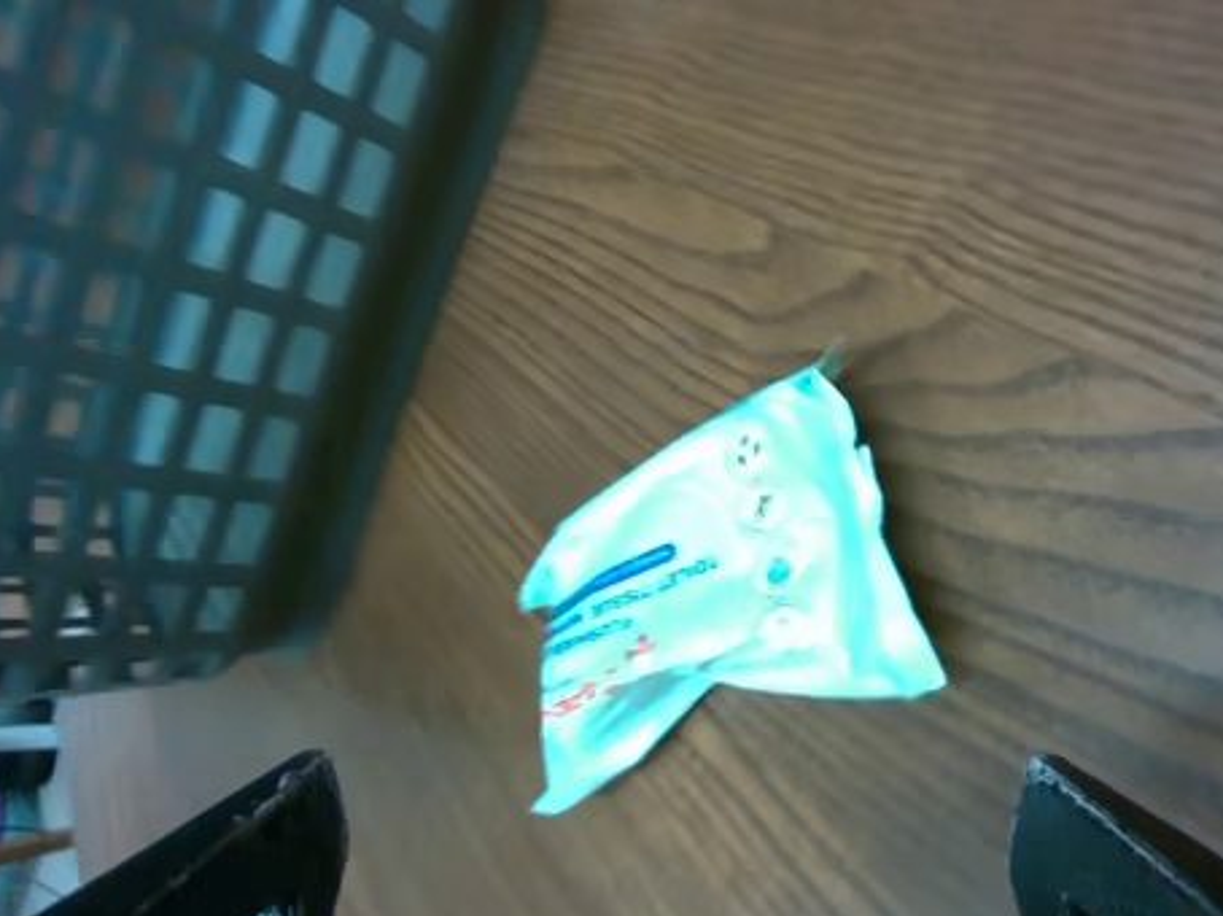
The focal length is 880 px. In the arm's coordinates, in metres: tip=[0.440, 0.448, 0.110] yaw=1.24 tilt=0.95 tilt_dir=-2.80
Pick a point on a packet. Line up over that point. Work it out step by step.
Packet: at (723, 585)
Spot straight below the gripper: (1035, 762)
Offset right in the picture ≈ -0.061 m
Offset up in the picture ≈ 0.038 m
Picture right, in the arm's axes = (cos(yaw), sin(yaw)) = (cos(1.24), sin(1.24)) = (0.325, 0.946)
Picture up, in the arm's axes = (-sin(yaw), cos(yaw)) = (-0.946, 0.325)
Move = offset right · picture right + offset up · picture up = -0.061 · (0.325, 0.946) + 0.038 · (-0.946, 0.325) = (-0.056, -0.045) m
New position = tip + move = (0.440, 0.448) + (-0.056, -0.045) = (0.384, 0.403) m
Length of the move = √((-0.056)² + (-0.045)²) = 0.072 m
Lined up to begin with (within 0.02 m)? 0.072 ≥ 0.02, so no
